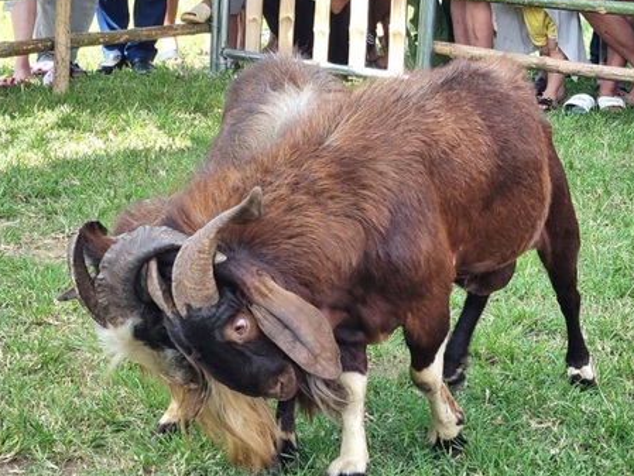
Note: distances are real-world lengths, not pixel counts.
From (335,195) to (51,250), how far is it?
10.1 feet

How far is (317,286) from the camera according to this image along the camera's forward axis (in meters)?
4.08

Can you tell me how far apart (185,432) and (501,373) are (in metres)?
1.51

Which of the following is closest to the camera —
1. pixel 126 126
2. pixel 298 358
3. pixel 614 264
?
pixel 298 358

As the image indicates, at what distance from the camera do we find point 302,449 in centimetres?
474

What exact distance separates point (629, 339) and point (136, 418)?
7.26 ft

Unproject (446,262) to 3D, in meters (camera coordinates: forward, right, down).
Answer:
(4.42, 0.43, 0.08)

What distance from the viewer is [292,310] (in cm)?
384

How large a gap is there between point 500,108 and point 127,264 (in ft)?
5.27

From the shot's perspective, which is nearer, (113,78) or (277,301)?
(277,301)

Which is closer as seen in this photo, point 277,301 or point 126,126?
point 277,301

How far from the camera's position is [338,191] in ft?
13.8

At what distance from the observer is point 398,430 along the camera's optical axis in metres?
4.94

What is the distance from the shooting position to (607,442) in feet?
15.9

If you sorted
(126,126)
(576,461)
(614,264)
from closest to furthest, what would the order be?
1. (576,461)
2. (614,264)
3. (126,126)

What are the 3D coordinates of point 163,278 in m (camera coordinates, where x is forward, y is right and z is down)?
(3.89, -0.44, 0.12)

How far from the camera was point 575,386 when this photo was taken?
5.35 m

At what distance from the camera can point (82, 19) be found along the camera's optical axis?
37.3 ft

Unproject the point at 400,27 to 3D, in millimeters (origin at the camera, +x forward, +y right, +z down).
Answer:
(10332, 638, -1610)

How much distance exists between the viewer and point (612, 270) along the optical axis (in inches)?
258

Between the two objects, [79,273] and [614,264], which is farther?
[614,264]

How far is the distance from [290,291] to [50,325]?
2.23m

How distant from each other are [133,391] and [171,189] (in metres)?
0.83
